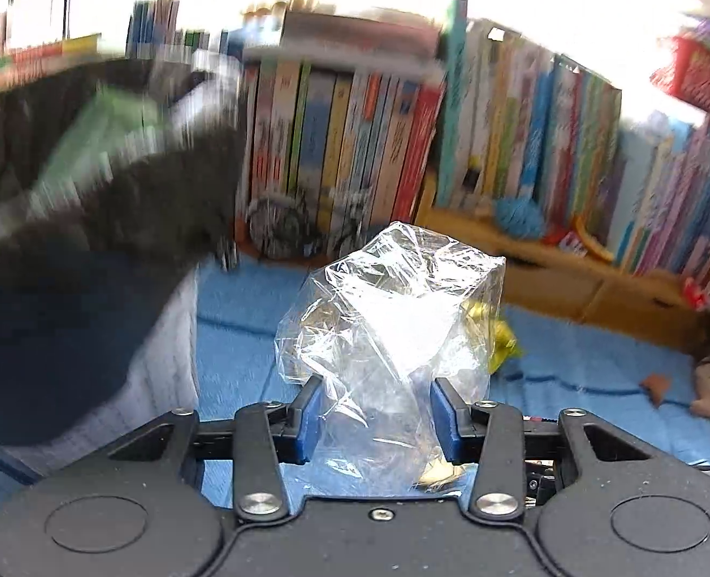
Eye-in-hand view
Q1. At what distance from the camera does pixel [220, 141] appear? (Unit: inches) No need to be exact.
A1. Around 6in.

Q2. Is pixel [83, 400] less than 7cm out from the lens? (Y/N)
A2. N

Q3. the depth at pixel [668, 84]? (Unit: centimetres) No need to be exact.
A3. Roughly 35cm.

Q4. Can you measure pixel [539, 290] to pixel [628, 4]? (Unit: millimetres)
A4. Around 539mm, point to point.

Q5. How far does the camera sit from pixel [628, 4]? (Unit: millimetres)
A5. Pixel [628, 4] sits about 433mm away.

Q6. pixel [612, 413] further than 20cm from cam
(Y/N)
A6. Y

